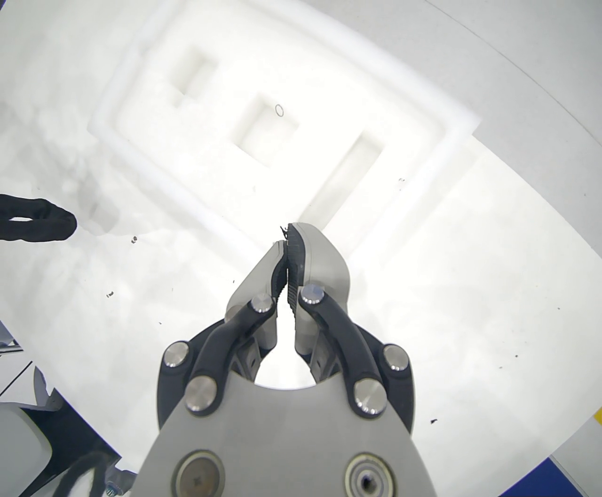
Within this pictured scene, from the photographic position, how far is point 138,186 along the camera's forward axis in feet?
0.848

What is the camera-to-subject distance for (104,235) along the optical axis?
10.69 inches

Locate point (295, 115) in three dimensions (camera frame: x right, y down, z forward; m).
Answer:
(0.003, -0.110, 0.193)

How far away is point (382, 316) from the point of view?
0.225 m

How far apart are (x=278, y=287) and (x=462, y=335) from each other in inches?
8.60

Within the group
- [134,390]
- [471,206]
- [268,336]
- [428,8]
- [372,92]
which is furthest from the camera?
[428,8]

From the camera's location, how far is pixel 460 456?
0.723 feet

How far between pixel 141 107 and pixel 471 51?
40.78 inches

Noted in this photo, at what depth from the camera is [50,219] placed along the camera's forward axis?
218 mm

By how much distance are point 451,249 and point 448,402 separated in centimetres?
16.2

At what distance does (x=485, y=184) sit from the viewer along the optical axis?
198 millimetres

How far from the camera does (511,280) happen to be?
0.658ft

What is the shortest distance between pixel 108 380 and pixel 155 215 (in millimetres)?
242

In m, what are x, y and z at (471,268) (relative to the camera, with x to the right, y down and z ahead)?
(0.173, 0.026, 0.207)

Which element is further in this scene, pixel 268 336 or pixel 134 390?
pixel 134 390

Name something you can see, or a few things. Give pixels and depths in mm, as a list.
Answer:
- white foam tray (452, 126): 167 mm

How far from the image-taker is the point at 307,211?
200 millimetres

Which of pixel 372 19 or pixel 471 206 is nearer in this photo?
pixel 471 206
